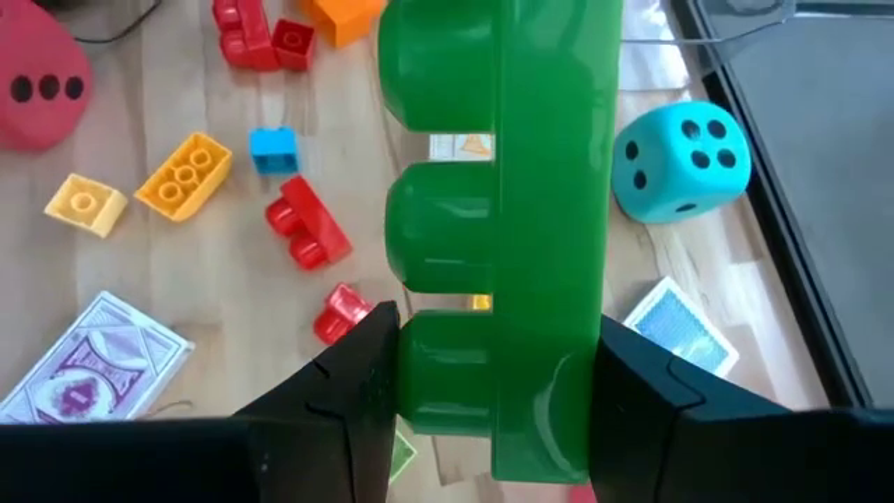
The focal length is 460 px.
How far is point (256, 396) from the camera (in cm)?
31.2
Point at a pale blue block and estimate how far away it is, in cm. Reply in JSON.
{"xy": [271, 141], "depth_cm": 33.4}
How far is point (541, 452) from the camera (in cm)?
8.5
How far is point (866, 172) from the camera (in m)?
1.73
